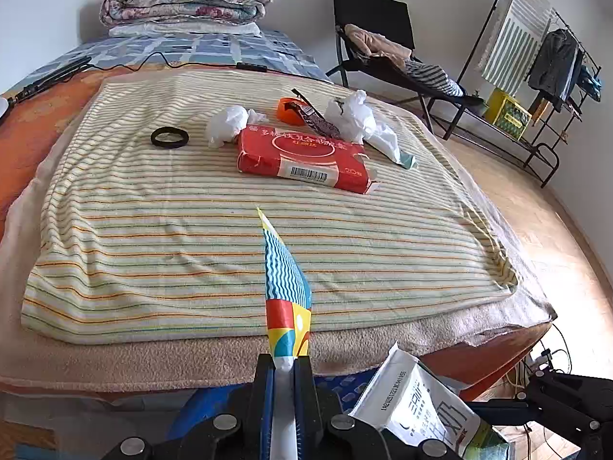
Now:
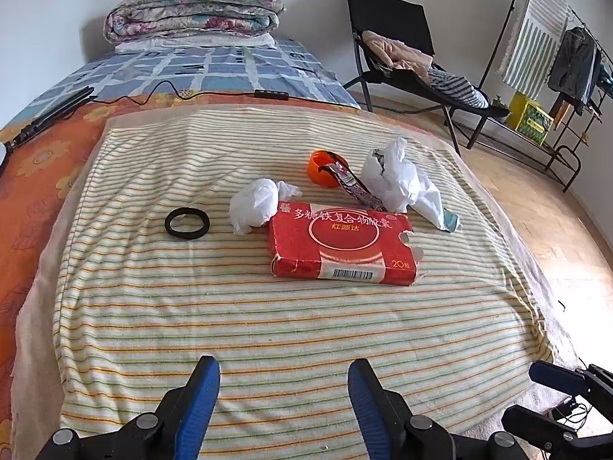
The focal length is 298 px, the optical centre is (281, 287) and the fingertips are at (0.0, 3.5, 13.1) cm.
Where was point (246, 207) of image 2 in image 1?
[220, 124]
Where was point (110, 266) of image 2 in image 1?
[100, 166]
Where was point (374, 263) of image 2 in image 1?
[328, 167]
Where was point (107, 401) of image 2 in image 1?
[79, 252]
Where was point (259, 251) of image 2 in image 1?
[229, 158]
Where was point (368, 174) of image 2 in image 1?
[329, 114]
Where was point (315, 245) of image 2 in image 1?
[276, 150]
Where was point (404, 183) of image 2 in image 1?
[359, 117]
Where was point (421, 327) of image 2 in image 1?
[375, 223]
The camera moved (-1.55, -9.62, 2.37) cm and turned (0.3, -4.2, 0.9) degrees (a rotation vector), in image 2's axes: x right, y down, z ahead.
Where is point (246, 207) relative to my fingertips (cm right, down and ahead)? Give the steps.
Same point in image 1: (220, 124)
Lens distortion: too large to triangulate
Estimated depth ~ 24.2 cm
Right of the camera ~ -3.0 cm
Down from the camera ~ -6.7 cm
From the fingertips = (right, down, depth) - fingertips = (-3.0, -6.7, 24.2) - (0.0, 3.5, 13.1) = (-3.0, -10.2, 11.1) cm
If I closed now, would that point be between the fingertips? no
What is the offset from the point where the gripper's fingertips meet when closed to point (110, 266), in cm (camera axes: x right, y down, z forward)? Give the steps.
Same point in image 1: (100, 166)
Lens distortion: too large to triangulate
Estimated depth ~ 22.1 cm
Right of the camera ~ -14.4 cm
Down from the camera ~ -1.8 cm
From the fingertips = (right, down, depth) - fingertips = (-14.4, -1.8, 22.1) - (0.0, 3.5, 13.1) = (-14.4, -5.3, 9.0) cm
If I closed now, would that point be between the fingertips? no
